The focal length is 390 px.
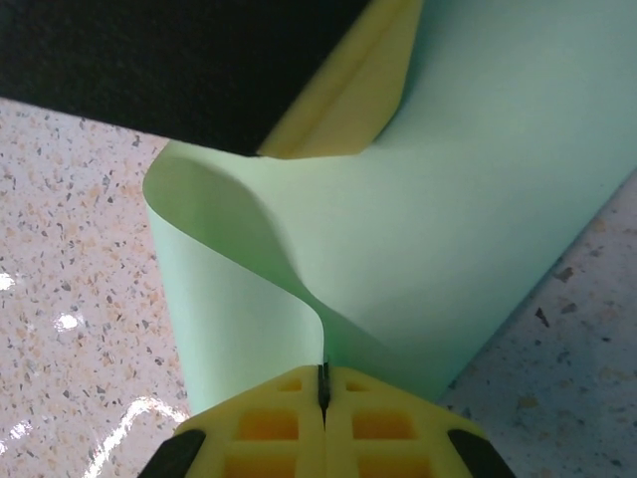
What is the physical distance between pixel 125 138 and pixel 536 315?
0.12 meters

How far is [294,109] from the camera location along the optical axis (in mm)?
53

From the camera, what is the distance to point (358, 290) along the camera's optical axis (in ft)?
0.31

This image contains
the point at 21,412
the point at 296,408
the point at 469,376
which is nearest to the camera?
the point at 296,408

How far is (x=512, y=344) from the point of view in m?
0.09

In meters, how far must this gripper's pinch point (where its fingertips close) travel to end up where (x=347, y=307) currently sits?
0.02

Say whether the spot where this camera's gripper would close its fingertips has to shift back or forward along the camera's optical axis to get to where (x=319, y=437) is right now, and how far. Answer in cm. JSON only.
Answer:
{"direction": "back", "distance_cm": 3.3}

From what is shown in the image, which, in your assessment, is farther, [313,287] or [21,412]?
[21,412]

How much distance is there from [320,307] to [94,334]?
8.5 centimetres

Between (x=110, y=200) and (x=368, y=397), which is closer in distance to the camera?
(x=368, y=397)

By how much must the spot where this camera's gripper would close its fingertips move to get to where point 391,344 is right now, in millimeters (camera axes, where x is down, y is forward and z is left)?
(-10, 0, -16)

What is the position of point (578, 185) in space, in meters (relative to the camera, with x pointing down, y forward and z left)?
(-0.012, 0.078, -0.052)

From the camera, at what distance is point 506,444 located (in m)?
0.09

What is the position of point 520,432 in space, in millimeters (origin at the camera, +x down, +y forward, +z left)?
(42, 86, -45)

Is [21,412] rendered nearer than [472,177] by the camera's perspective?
No

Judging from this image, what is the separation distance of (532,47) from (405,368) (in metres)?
0.07

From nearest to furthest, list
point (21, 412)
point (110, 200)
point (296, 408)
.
1. point (296, 408)
2. point (110, 200)
3. point (21, 412)

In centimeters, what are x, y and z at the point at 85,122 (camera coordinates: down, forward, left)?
(-3.9, 12.6, 7.7)

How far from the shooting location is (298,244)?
0.328ft

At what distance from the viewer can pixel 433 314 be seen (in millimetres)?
90

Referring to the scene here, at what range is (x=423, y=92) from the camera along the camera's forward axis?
3.39 inches

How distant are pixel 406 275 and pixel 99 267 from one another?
0.331 feet

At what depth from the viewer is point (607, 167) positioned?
76mm

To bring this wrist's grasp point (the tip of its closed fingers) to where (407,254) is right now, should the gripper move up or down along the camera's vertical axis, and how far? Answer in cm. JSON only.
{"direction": "up", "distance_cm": 3.2}

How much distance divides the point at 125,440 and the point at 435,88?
0.470ft

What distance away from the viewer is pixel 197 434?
0.198ft

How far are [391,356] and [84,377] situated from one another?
11.0cm
